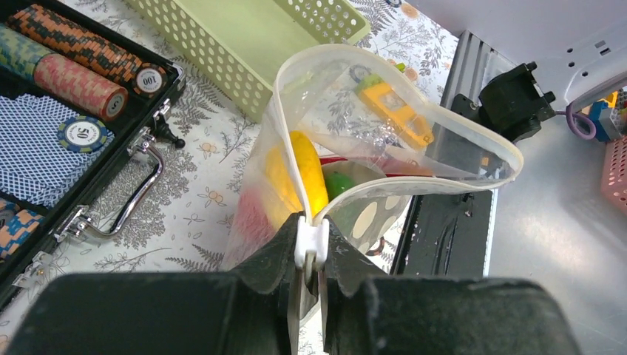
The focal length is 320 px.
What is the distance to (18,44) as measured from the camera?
29.9 centimetres

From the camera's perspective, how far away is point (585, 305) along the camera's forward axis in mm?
492

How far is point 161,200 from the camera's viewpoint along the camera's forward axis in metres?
0.334

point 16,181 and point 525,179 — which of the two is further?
point 525,179

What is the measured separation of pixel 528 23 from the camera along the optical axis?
640 millimetres

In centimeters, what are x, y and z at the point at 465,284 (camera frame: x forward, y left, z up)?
(3.4, -1.6, -1.1)

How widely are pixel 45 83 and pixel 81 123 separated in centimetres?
5.1

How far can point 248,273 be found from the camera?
8.0 cm

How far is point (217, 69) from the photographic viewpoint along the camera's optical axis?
1.247 feet

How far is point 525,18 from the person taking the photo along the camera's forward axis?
0.635m

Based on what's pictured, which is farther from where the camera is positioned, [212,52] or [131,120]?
[212,52]

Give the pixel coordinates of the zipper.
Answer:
(285,140)

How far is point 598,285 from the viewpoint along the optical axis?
0.521 metres

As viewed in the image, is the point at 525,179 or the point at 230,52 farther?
the point at 525,179

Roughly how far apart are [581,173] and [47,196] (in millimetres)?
849

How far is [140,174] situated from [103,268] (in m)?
0.100

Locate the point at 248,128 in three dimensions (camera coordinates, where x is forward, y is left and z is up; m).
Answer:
(0.406, 0.085, 0.067)

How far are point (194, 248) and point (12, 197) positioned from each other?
0.510ft
